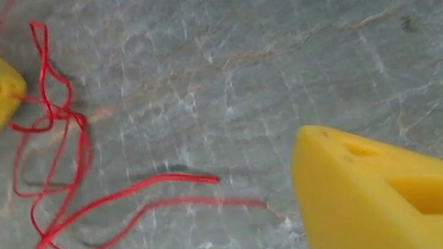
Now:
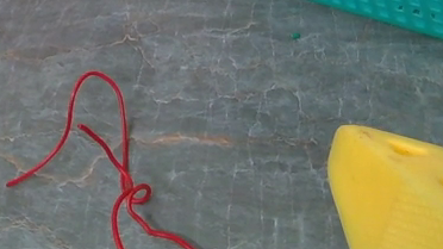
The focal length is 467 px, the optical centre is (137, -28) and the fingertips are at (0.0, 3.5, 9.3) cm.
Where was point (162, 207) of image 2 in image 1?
[76, 199]
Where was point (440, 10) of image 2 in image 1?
out of view
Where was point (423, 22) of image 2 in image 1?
out of view
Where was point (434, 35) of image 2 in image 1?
out of view
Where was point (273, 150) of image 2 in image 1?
[145, 99]
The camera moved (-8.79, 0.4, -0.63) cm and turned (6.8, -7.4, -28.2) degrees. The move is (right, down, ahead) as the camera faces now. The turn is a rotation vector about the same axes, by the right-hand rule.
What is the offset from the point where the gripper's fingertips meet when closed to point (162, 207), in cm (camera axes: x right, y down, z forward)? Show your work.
Match in image 1: (76, 199)
Lens distortion: small
Corrected for the turn = (76, 199) rotated by (-6.8, 7.4, 28.2) degrees = (15, 218)
Disparity in x = 15 - 162 = -147 px
Pixels from centre = 15 - 137 = -122 px
Depth = (focal length · move right - pixels from centre · move ahead) / disparity = (467 · (-8.79) - (-122) · (-0.63)) / (-147) = (-4104.93 - 76.86) / (-147) = -4181.79 / (-147) = 28.4 cm
Right of the camera = (x - centre x) · depth / focal length = (162 - 137) · 28.4 / 467 = 1.5 cm
Down from the camera = (y - centre y) · depth / focal length = (207 - (-28)) · 28.4 / 467 = 14.3 cm
From the fingertips = (right, down, depth) - fingertips = (1.5, 14.3, 28.4) - (0.0, 3.5, 9.3) = (1.5, 10.8, 19.1) cm
If I closed now, would that point be between the fingertips? no
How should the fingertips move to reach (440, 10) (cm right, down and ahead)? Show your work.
Match in image 1: out of view, so can't triangulate
Depth ≈ 25.3 cm
Right of the camera ≈ 16.6 cm
Down from the camera ≈ 2.1 cm
From the fingertips = (right, down, depth) - fingertips = (16.6, 2.1, 25.3) - (0.0, 3.5, 9.3) = (16.6, -1.4, 16.0) cm
If I closed now, would that point be between the fingertips? no
